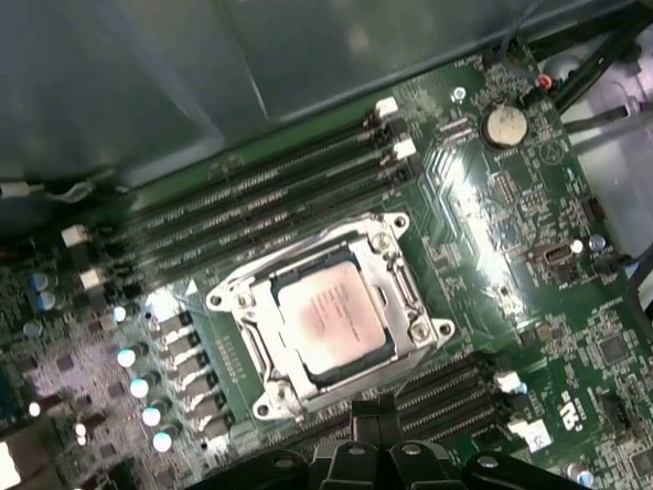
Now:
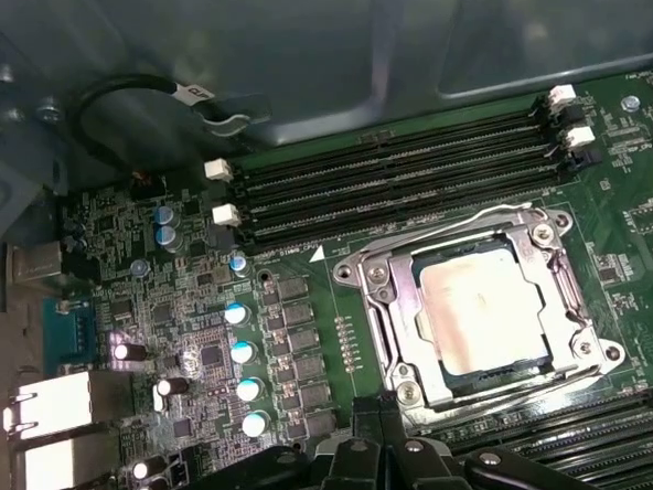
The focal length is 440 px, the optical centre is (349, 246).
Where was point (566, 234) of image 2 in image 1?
[404, 234]
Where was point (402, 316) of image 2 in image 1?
[268, 331]
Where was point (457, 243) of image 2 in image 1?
[308, 261]
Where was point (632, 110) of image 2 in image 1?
[460, 101]
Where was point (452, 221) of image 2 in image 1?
[304, 238]
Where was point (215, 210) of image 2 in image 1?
[82, 276]
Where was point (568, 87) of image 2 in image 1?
[390, 100]
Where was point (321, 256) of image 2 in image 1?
[194, 289]
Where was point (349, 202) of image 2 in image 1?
[210, 237]
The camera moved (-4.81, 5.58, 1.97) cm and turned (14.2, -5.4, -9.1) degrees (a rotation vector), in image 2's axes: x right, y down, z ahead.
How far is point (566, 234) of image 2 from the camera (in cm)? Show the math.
In image 1: (404, 234)
Lens distortion: small
Corrected for the turn = (404, 234) rotated by (-14.2, 5.4, 9.1) degrees = (441, 358)
Shift in x = 441 - 566 = -125 px
Pixels from centre = 441 - 349 = 92 px
Depth = (focal length · move right - pixels from centre · move ahead) / shift = (440 · (-4.81) - 92 · 1.97) / (-125) = (-2116.4 - 181.24) / (-125) = -2297.64 / (-125) = 18.4 cm
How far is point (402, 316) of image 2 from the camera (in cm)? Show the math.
In image 1: (268, 331)
Lens distortion: small
Corrected for the turn = (268, 331) rotated by (-14.2, 5.4, 9.1) degrees = (283, 438)
Shift in y = 438 - 316 = 122 px
Pixels from centre = 438 - 246 = 192 px
Depth = (focal length · move down - pixels from centre · move ahead) / shift = (440 · 5.58 - 192 · 1.97) / 122 = (2455.2 - 378.24) / 122 = 2076.96 / 122 = 17.0 cm
